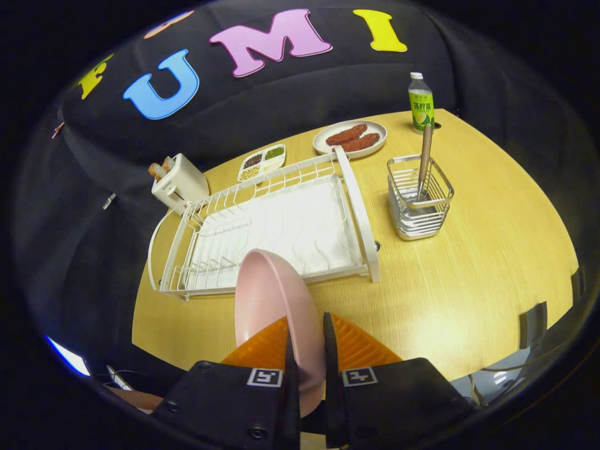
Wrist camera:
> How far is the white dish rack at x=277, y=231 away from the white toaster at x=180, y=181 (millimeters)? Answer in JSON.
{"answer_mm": 344}
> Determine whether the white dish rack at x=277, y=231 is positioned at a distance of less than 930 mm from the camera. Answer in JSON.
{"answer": true}
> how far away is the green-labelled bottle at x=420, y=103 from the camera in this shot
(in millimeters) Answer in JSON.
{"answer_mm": 349}
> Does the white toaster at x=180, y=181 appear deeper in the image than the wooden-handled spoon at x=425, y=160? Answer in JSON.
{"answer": true}
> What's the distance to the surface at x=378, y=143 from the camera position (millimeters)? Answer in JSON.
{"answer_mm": 438}
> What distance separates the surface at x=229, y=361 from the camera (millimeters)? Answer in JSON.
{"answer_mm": 75}
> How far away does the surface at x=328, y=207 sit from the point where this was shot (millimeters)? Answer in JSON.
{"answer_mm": 406}
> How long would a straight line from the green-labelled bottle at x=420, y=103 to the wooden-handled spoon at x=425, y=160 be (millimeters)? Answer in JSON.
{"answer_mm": 277}
